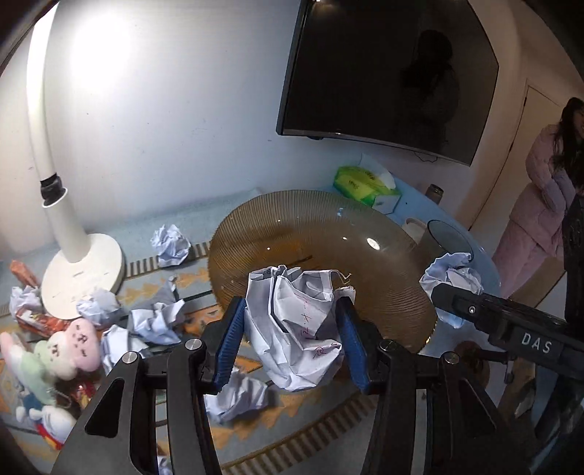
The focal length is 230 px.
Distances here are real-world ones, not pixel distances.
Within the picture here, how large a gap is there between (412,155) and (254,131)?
0.554 meters

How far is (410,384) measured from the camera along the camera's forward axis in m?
0.053

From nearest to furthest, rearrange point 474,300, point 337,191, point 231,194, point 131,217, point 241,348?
point 474,300 → point 241,348 → point 131,217 → point 231,194 → point 337,191

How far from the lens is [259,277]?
0.388 feet

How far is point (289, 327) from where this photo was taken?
9.8cm

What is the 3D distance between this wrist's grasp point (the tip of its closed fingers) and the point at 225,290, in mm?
103

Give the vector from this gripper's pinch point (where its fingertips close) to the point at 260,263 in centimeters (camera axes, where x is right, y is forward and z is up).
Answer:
(-3.8, 15.5, 1.0)

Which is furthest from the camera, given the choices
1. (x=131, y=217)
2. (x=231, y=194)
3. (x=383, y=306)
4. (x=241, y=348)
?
(x=231, y=194)

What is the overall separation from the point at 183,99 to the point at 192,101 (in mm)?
14

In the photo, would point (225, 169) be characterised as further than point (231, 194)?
No

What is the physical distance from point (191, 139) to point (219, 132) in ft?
0.157

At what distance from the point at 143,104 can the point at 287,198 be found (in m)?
0.262

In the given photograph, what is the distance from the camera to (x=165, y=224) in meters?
0.331

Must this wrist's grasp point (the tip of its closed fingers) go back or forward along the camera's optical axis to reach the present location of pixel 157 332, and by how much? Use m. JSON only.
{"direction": "forward", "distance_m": 0.031}

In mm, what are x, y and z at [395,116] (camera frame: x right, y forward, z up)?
(193, 329, 233)

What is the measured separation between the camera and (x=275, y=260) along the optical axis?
30.0cm

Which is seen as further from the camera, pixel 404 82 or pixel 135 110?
pixel 404 82

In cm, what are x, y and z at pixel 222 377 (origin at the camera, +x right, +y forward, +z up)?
(-2.4, 6.7, -4.7)

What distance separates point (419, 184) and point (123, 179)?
93.1 centimetres

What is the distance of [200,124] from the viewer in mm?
291

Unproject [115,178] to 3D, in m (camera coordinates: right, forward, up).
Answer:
(-0.274, 0.263, 0.103)

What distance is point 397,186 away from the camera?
483mm

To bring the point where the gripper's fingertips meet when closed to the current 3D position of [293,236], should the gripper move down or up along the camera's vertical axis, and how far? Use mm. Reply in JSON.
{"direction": "up", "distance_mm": 46}

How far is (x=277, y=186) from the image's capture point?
45.5 cm

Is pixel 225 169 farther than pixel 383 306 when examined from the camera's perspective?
Yes

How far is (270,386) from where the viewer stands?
19.1 centimetres

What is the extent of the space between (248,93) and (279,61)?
0.253 feet
